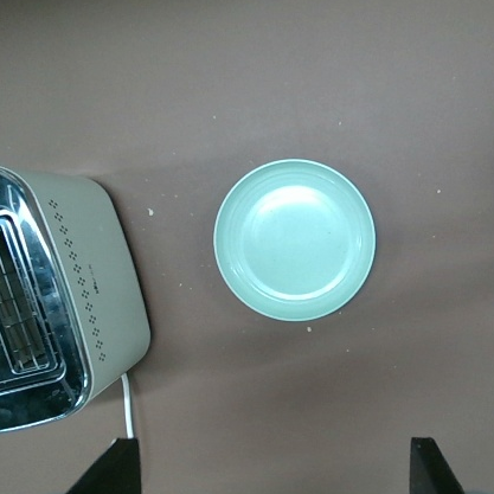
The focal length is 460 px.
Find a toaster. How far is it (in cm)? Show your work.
Location: (34, 238)
Endpoints: (25, 172), (47, 421)
Span in pixels = √((47 − 25)² + (421 − 172)²) = 250 px
True span ≈ 23.7 cm
Distance from the camera = focal length × true span / span in pixels = 460 × 23.7 / 250 = 43.6 cm
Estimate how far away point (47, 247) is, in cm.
41.8
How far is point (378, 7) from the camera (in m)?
0.543
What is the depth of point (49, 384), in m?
0.431
